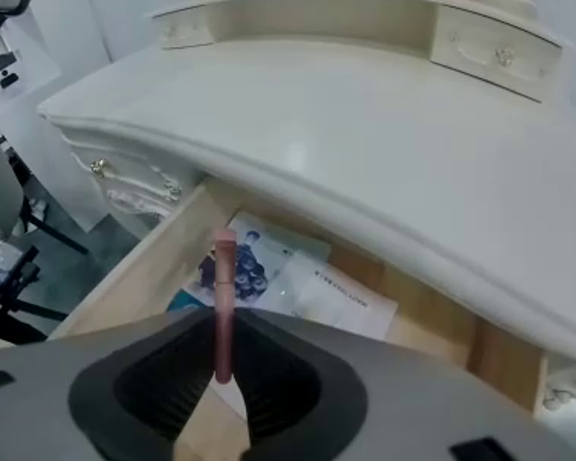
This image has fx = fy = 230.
Of the point at (110, 40) and the white packet at pixel (330, 289), the camera is farther from the point at (110, 40).
The distance from the white packet at pixel (330, 289) to the point at (115, 144) is 12 inches.
Looking through the camera, the point at (115, 144) is about 9 inches away.
